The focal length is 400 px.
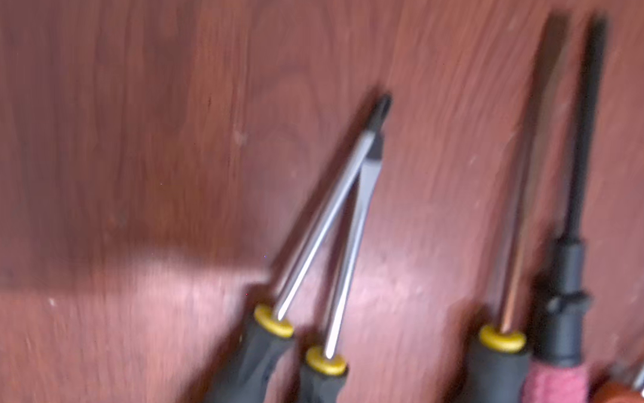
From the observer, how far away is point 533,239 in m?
0.167

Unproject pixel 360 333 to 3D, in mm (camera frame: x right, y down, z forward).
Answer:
(14, 48, 159)

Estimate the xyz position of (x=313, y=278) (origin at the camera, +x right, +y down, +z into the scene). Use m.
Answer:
(-0.004, 0.026, 0.146)

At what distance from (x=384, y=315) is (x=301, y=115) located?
78mm

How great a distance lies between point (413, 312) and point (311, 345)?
0.041 m

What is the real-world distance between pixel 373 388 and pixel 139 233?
0.364ft

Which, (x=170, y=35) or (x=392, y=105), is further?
(x=392, y=105)

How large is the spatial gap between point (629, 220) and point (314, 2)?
0.452 ft

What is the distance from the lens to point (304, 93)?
0.129 meters

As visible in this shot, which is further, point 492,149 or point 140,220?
point 492,149

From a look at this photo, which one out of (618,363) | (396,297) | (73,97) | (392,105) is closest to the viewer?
(73,97)

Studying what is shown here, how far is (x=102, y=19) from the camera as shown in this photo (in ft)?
0.350

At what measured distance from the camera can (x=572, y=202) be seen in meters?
0.160

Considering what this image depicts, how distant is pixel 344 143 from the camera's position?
0.137 meters

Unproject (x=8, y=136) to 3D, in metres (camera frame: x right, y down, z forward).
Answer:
(-0.093, -0.019, 0.105)

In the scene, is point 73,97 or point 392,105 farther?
point 392,105

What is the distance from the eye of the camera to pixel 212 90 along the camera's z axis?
0.120 metres

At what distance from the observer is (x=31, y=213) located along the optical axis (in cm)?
11.2

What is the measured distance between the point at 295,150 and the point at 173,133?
39mm

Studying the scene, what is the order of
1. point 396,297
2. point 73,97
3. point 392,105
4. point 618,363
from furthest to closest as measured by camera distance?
point 618,363, point 396,297, point 392,105, point 73,97

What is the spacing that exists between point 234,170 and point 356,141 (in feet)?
0.129

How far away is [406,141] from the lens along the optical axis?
142mm

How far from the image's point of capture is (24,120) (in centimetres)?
10.6
